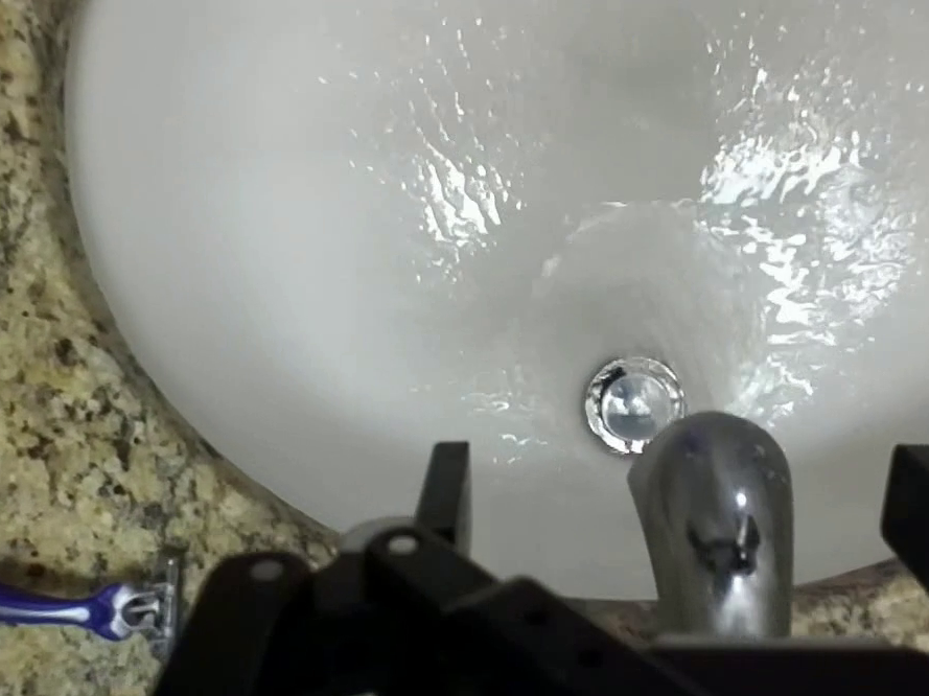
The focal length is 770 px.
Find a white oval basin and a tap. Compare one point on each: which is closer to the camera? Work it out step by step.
White oval basin: pixel (352, 231), depth ≈ 26.6 cm
Tap: pixel (710, 473), depth ≈ 19.1 cm
Compare the depths: 19.1 < 26.6
Closer: tap
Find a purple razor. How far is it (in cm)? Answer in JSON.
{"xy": [129, 609], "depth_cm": 25.4}
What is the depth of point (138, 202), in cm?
26.7
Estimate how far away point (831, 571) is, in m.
0.27
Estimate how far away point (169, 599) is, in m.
0.26
